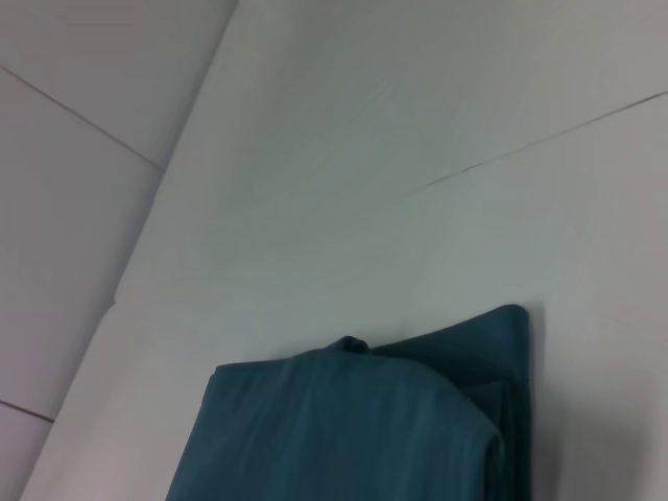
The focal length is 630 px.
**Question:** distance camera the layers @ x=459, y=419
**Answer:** 26.6 centimetres

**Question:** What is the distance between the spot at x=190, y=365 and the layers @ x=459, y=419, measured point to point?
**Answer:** 35.9 centimetres

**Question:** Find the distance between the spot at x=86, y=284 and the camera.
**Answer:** 85.9 centimetres

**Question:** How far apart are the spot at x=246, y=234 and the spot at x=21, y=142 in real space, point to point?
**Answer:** 40.2 centimetres

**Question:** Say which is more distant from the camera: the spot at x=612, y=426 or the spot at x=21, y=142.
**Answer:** The spot at x=21, y=142

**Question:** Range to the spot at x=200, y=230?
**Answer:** 71.7 centimetres

